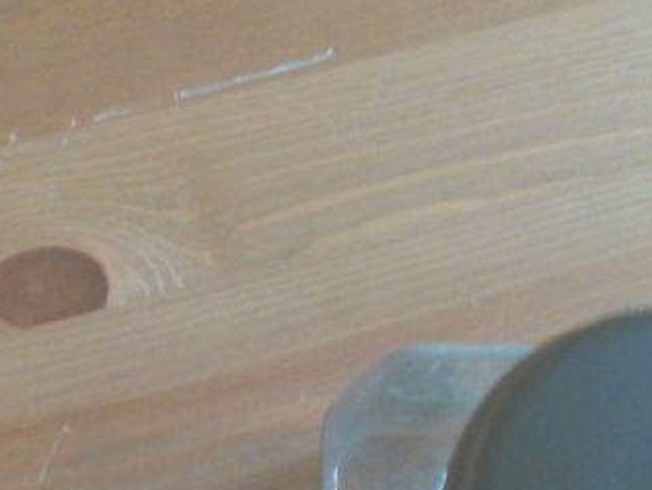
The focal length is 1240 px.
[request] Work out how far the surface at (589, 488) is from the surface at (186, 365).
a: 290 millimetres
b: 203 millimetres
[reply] b
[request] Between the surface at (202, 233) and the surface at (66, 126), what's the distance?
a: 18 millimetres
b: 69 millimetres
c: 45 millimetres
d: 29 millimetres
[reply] c
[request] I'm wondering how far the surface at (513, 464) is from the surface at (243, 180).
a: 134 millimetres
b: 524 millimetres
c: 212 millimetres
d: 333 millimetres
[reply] c
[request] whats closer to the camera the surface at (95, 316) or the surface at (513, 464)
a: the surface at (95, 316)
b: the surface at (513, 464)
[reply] b
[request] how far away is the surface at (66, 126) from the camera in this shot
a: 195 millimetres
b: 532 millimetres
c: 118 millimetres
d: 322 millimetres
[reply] d
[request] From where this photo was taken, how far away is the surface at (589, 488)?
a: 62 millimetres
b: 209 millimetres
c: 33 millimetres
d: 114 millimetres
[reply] d
